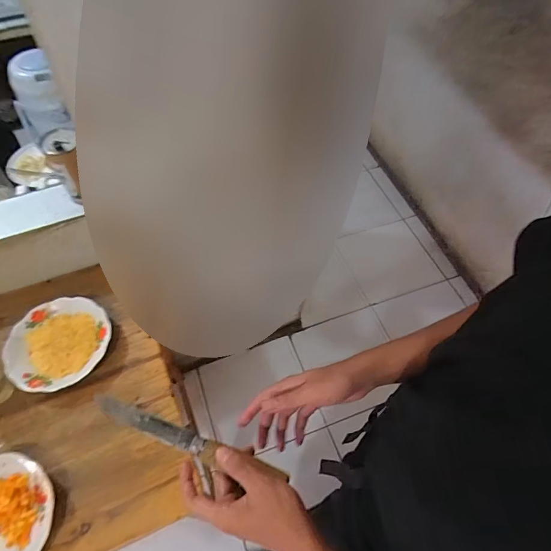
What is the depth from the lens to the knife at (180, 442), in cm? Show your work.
Edge pixels: (97, 396), (287, 481)
Actual size parallel to the image plane ≈ 23.9 cm
Apparent size = √((287 − 97)² + (481 − 396)²) = 208 px
Focal length ≈ 390 px
Distance from the camera = focal length × actual size / apparent size = 390 × 23.9 / 208 = 44.8 cm
